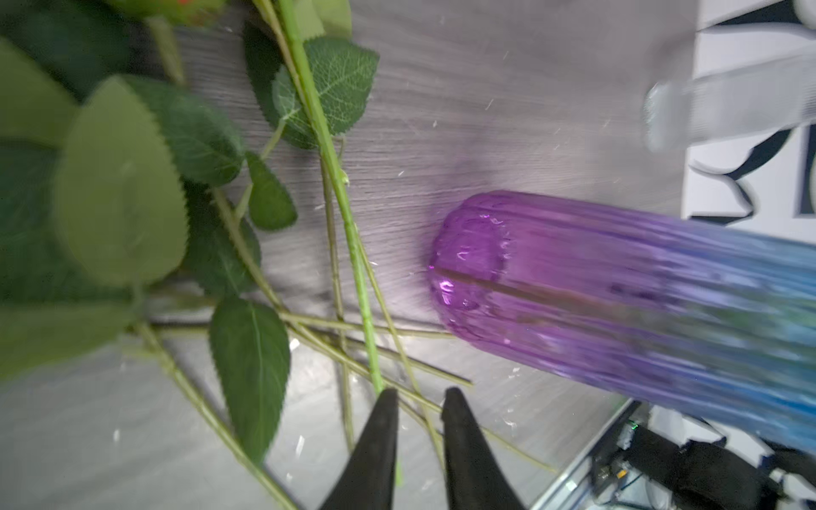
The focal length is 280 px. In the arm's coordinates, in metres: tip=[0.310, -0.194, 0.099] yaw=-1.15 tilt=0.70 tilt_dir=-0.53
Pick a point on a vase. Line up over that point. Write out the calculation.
Vase: pixel (574, 282)
Going straight down, the gripper lands at: (330, 327)
Error right in the image: about 0.086 m
Error up in the image: about 0.030 m
Image right, in the arm's axes = (cos(yaw), sin(yaw)) = (cos(-1.15), sin(-1.15)) = (0.408, -0.913)
Image up, in the arm's axes = (-sin(yaw), cos(yaw)) = (0.913, 0.408)
Move = error right * image right + error up * image up = 0.086 * (0.408, -0.913) + 0.030 * (0.913, 0.408) = (0.062, -0.066) m
Target = tip + move = (0.310, -0.194) + (0.062, -0.066) = (0.372, -0.260) m
Length of the move = sqrt(0.062^2 + (-0.066)^2) = 0.091 m
Lined up before moving (within 0.02 m)? 0.091 >= 0.02, so no
